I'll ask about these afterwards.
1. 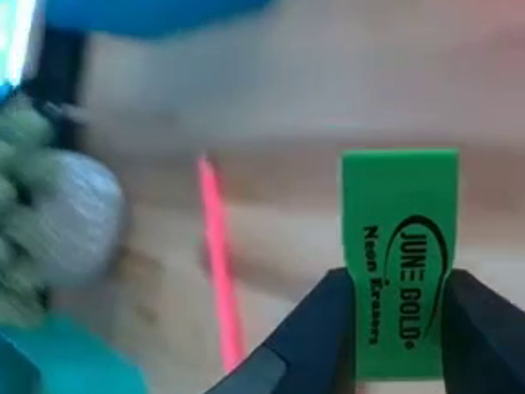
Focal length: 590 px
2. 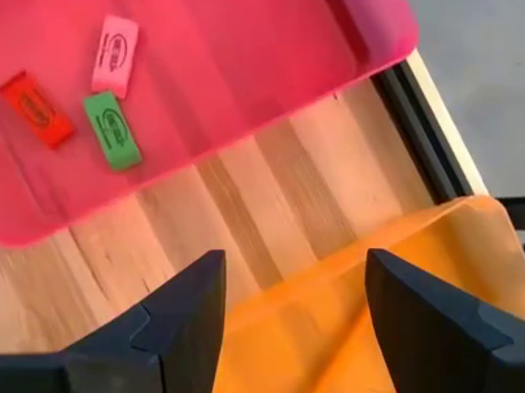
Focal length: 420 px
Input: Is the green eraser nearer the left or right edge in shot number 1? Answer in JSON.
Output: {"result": "right"}
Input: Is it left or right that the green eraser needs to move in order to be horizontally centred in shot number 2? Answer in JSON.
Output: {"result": "right"}
